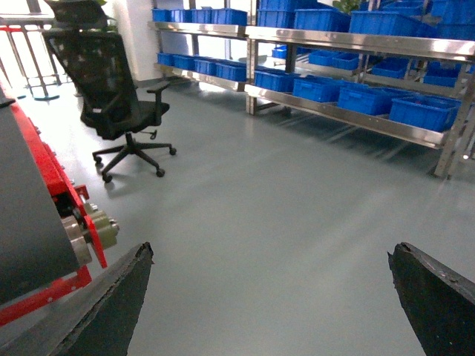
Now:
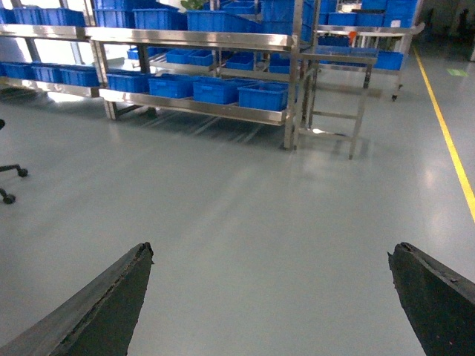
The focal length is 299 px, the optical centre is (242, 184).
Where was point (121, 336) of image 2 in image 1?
on the gripper
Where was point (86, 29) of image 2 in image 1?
[246, 28]
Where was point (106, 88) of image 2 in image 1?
[251, 84]
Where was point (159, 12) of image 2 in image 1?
[322, 12]
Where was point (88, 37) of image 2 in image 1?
[247, 35]
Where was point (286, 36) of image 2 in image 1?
[473, 43]
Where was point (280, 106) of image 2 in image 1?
[442, 126]
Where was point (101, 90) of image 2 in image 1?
[246, 86]
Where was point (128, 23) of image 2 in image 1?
[287, 23]
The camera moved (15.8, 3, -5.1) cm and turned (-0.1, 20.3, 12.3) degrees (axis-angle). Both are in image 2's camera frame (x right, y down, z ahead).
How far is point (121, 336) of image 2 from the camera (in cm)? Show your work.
Same point in image 1: it moves with the camera, so can't triangulate
Estimated depth ~ 8.1 cm
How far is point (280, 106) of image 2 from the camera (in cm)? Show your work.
Same point in image 1: (442, 126)
Lens distortion: small
With the camera's turn undone = (442, 126) rotated by (0.1, -20.3, -12.3) degrees = (301, 108)
Parallax in x = 301 - 280 = 21 px
Pixels from centre = 301 - 242 = 59 px
Depth = (focal length * move right - pixels from centre * move ahead) / parallax = (299 * 15.8 - 59 * (-5.1)) / 21 = (4724.2 - (-300.9)) / 21 = 5025.1 / 21 = 239.3 cm
